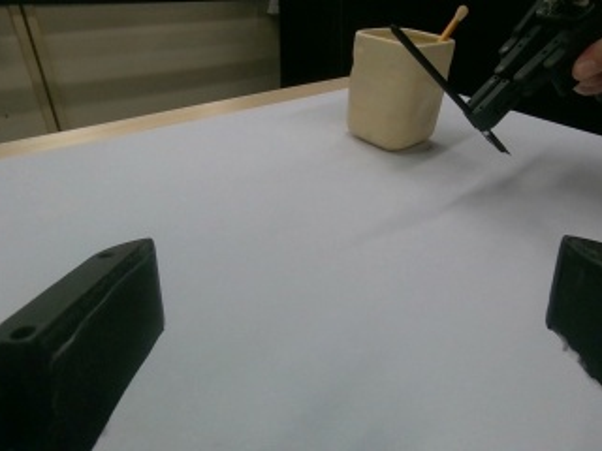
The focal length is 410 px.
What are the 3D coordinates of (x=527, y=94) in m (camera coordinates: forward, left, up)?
(0.320, -0.182, 0.105)

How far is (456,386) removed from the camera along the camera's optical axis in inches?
8.06

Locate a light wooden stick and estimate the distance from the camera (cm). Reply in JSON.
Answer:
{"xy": [454, 21], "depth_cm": 39.8}

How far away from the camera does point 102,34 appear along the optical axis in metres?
1.34

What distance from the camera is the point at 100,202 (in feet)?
1.08

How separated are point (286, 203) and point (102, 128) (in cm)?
29.8

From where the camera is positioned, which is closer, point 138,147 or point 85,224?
point 85,224

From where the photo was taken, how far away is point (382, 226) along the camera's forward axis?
321 mm

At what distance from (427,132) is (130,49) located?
51.66 inches

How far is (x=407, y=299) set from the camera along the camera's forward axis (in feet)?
0.83

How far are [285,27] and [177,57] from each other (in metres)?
0.43

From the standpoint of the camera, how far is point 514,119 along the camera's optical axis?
55.1 centimetres

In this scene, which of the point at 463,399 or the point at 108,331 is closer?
the point at 108,331

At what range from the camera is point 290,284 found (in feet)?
0.85

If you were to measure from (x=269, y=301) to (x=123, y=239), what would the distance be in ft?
0.39

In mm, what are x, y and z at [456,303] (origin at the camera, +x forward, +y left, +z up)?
(254, -98, -49)

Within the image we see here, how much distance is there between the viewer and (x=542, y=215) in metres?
0.35

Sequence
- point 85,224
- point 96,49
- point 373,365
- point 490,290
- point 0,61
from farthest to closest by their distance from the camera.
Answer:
1. point 96,49
2. point 0,61
3. point 85,224
4. point 490,290
5. point 373,365
